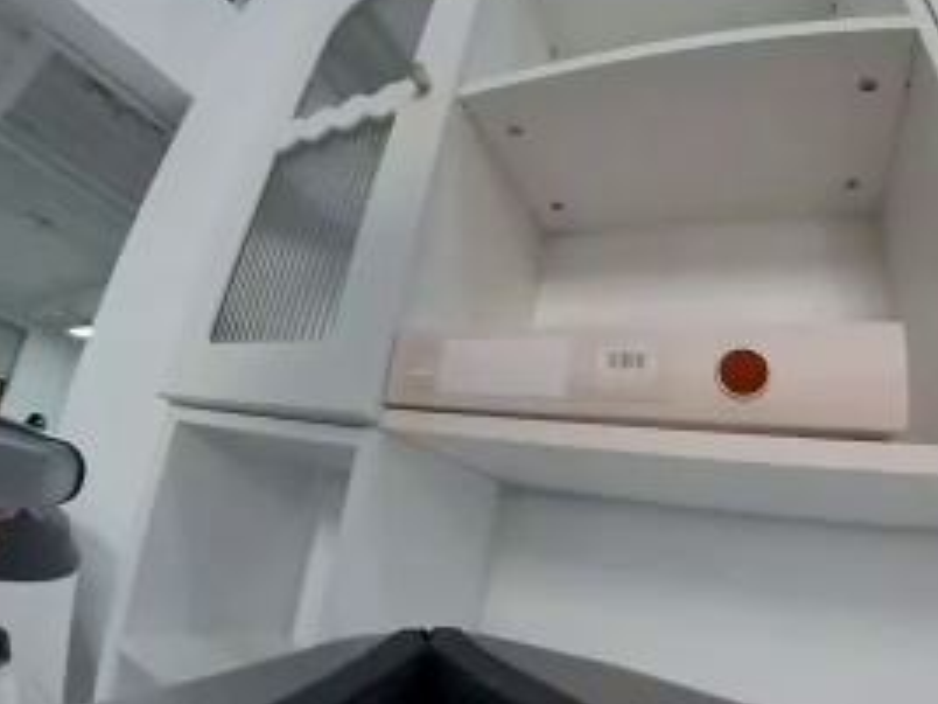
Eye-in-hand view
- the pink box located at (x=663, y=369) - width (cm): 5.1
